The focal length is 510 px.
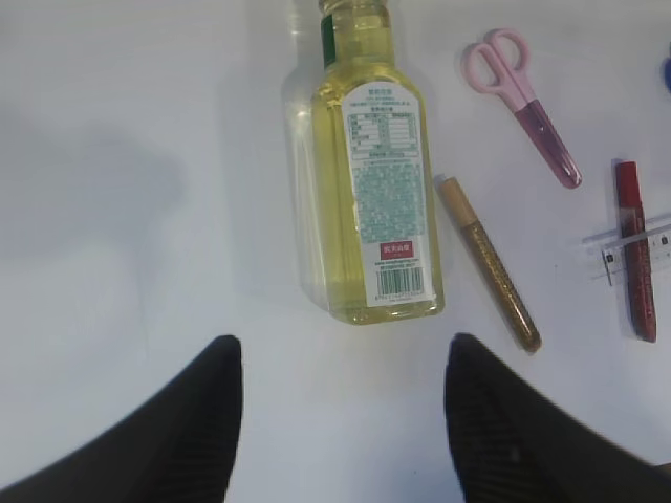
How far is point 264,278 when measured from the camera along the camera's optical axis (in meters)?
0.31

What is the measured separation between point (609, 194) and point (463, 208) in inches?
4.93

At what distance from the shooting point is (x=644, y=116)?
39.2 cm

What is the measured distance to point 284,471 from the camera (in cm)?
31.1

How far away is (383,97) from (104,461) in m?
0.23

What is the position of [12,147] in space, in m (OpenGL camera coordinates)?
(-0.176, 0.047, -0.284)

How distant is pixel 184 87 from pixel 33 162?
9.3cm

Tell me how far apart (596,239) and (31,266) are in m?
0.36

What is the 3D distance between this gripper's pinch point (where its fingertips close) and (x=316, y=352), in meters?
0.20

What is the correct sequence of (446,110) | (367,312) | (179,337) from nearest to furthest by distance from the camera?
1. (367,312)
2. (179,337)
3. (446,110)

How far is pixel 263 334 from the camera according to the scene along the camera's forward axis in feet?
1.02

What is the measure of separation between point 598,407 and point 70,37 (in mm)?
416

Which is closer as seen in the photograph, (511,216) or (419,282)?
(419,282)

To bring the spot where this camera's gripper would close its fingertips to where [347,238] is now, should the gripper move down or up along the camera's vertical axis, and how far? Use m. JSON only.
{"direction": "up", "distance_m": 0.029}

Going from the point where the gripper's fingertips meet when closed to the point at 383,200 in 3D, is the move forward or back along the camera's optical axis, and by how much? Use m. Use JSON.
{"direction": "forward", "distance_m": 0.149}

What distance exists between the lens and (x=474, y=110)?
35.6 centimetres

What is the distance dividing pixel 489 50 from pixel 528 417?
0.32m

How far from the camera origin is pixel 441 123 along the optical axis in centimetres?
35.0

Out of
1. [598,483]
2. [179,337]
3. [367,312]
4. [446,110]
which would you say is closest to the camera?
[598,483]

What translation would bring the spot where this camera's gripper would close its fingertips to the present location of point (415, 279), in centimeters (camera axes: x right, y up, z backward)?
(4.0, 0.8, -15.1)

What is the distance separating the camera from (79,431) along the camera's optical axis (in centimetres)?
28.4

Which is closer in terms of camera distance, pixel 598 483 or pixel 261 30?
pixel 598 483

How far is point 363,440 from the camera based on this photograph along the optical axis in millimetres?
324

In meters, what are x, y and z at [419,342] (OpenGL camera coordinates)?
(0.055, -0.071, -0.337)

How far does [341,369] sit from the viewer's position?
32.2cm

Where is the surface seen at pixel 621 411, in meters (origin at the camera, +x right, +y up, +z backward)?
(0.205, -0.128, -0.374)

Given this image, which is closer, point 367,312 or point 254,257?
point 367,312
